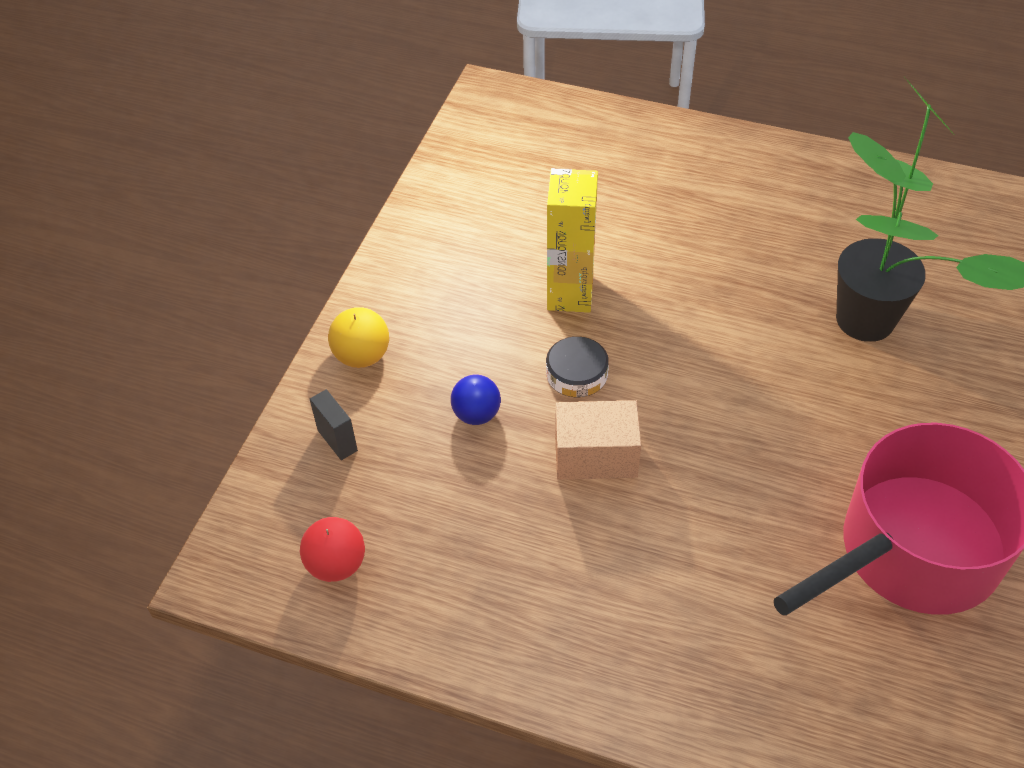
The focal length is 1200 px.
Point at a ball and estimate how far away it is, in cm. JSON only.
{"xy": [475, 399], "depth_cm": 154.7}
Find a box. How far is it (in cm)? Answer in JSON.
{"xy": [333, 424], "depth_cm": 151.3}
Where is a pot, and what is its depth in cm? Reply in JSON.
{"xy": [932, 516], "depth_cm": 149.0}
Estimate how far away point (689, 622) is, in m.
1.414
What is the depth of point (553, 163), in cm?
190.7
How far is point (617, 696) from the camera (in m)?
1.360
